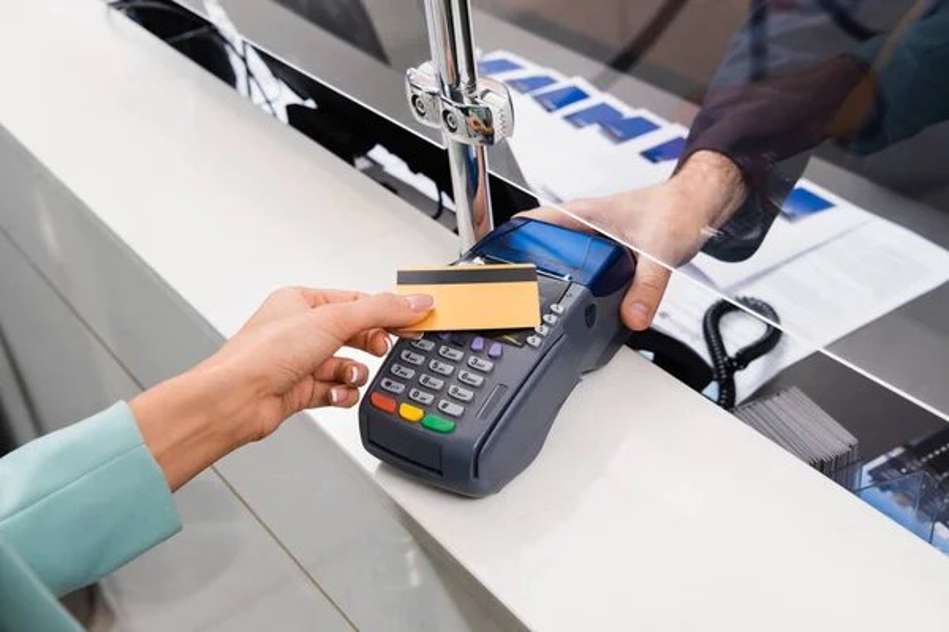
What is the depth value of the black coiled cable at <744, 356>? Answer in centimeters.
96.0 centimeters.

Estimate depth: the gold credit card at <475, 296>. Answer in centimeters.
85.4 centimeters.

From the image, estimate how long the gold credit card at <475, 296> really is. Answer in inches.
3.5 inches.

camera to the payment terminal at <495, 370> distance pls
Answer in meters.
0.823 meters.

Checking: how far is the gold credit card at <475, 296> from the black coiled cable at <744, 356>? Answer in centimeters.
21.6 centimeters.

